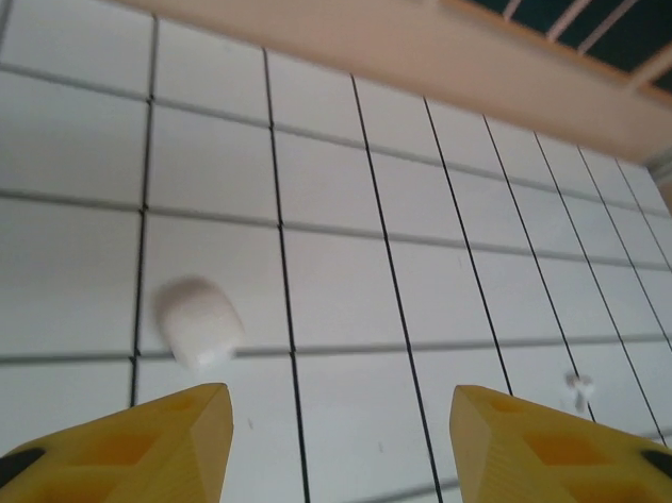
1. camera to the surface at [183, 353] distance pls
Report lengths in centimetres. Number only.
25.5
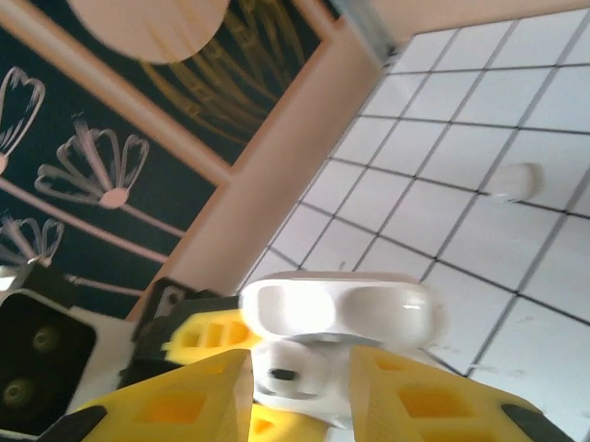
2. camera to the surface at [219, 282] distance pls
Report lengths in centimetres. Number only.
73.9
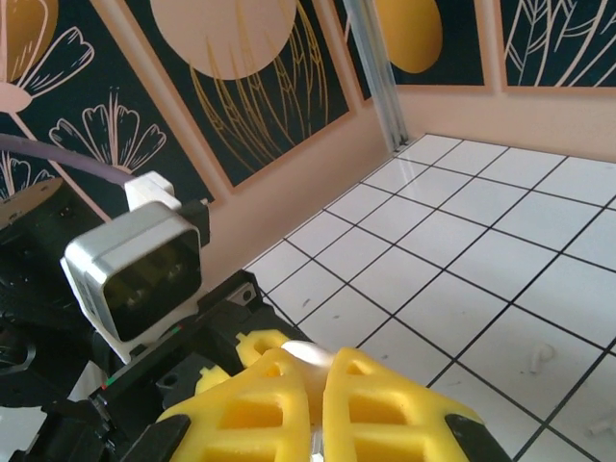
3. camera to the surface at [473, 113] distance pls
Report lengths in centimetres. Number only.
71.1
